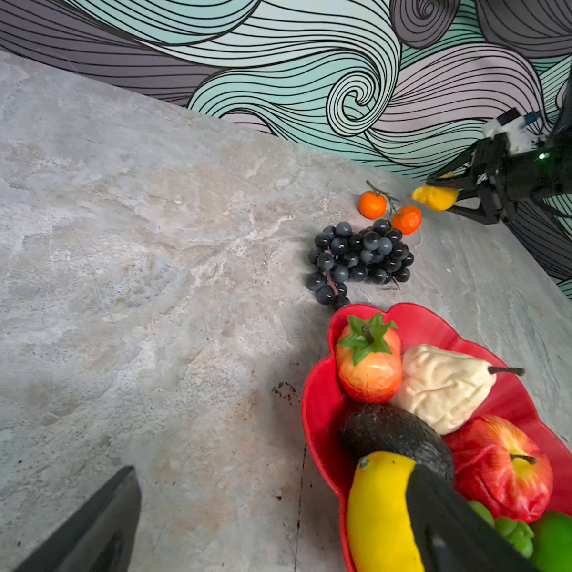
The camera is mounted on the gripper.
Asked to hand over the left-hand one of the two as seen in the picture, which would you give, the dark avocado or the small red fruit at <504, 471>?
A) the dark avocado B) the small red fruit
A
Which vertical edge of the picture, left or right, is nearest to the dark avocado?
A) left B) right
B
